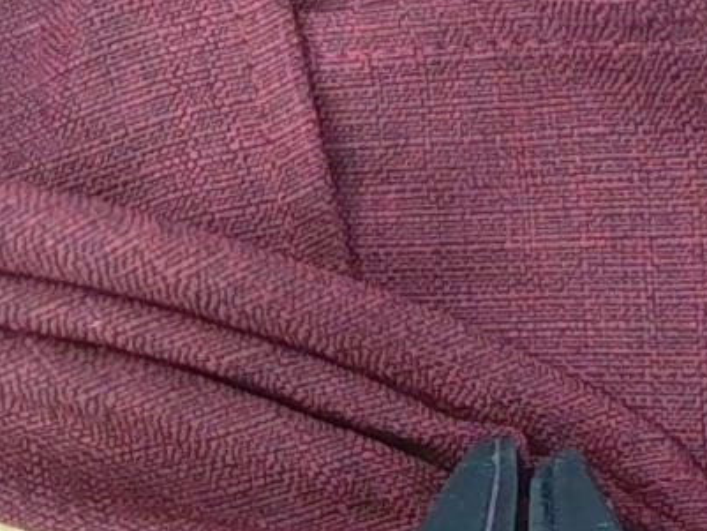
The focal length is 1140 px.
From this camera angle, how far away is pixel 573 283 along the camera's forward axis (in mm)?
152

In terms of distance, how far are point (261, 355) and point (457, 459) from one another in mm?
29

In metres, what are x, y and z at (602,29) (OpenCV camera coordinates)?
(0.033, -0.031, 0.150)

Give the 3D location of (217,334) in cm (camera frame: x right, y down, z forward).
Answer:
(-1.7, 0.9, 15.2)

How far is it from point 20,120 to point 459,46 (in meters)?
0.06

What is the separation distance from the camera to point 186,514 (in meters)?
0.16

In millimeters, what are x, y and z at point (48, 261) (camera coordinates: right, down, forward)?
(-38, 0, 153)

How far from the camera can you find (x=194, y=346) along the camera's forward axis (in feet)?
0.50

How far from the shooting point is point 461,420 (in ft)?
0.49

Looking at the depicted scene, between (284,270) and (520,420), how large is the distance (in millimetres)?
36

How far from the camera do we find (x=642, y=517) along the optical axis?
14.2cm

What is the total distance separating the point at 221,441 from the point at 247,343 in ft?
0.04

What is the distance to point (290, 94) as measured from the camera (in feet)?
0.52

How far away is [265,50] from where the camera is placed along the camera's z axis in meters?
0.16

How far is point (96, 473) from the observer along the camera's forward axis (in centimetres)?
15.8

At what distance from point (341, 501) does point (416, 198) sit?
0.04 metres

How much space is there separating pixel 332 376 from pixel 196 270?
22mm

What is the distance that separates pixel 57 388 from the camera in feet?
0.51
